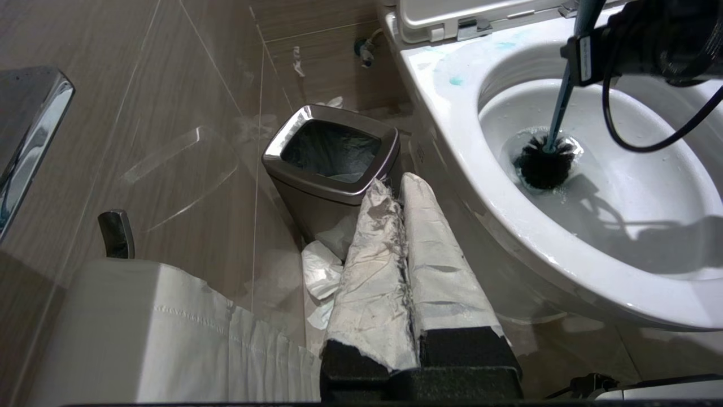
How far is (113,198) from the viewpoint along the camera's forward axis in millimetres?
278

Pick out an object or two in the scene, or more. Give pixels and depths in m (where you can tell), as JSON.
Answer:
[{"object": "toilet brush", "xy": [560, 102]}, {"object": "toilet bowl", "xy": [452, 142], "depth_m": 0.470}]

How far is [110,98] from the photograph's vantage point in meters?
0.301

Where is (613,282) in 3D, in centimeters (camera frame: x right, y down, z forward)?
(23.1, 6.9, 34.5)

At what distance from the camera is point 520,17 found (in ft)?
1.813

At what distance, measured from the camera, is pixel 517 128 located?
1.914 feet

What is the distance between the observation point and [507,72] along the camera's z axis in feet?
1.790

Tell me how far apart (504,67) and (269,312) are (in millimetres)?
491

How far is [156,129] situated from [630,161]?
0.617 meters

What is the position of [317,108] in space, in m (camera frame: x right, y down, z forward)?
(-0.092, -0.195, 0.724)

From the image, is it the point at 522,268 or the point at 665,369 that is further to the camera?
the point at 665,369

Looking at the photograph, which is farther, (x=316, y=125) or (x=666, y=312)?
(x=316, y=125)

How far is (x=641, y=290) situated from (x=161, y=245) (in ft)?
1.412

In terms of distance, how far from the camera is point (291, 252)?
29.27 inches

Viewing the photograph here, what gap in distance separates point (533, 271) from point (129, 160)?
0.399 meters

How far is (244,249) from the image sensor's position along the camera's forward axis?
1.649 feet

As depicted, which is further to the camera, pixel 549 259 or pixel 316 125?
pixel 316 125

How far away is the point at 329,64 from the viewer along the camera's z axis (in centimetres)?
100.3
